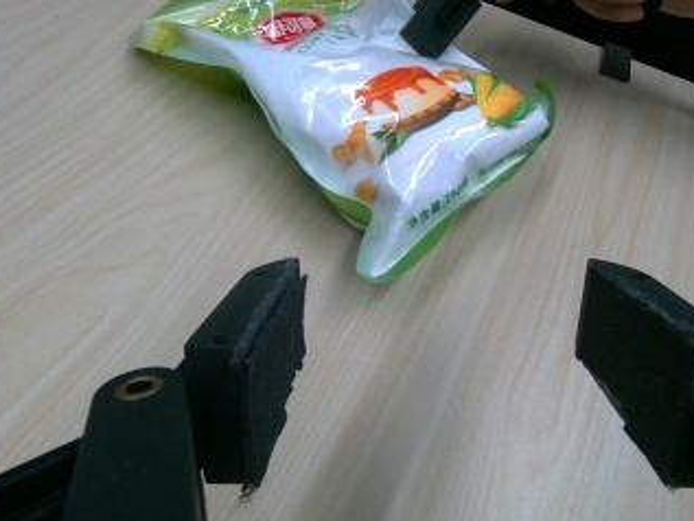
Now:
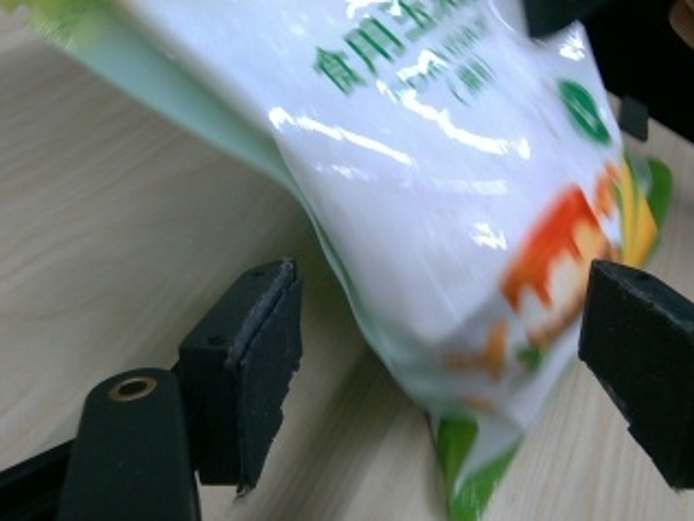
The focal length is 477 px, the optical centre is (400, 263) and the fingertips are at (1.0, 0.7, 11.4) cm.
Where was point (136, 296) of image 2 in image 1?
[173, 250]
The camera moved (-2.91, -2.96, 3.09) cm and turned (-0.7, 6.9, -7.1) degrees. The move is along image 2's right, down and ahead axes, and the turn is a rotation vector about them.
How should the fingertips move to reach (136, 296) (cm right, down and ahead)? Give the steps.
In image 1: (173, 250)
Lens distortion: small
With the camera's turn undone = (173, 250) rotated by (0.7, -6.9, 7.1) degrees = (102, 209)
Parallax in y = 209 - 296 = -87 px
Pixels from centre = 209 - 263 = -54 px
Depth = (focal length · move down - pixels from centre · move ahead) / parallax = (477 · (-2.96) - (-54) · 3.09) / (-87) = (-1411.92 - (-166.86)) / (-87) = -1245.06 / (-87) = 14.3 cm
Right of the camera = (x - centre x) · depth / focal length = (136 - 400) · 14.3 / 477 = -7.9 cm
Down from the camera = (y - centre y) · depth / focal length = (296 - 263) · 14.3 / 477 = 1.0 cm
From the fingertips = (right, down, depth) - fingertips = (-7.9, 1.0, 14.3) - (1.0, 0.7, 11.4) = (-8.9, 0.3, 2.9) cm
Would the fingertips close on that exact spot? no
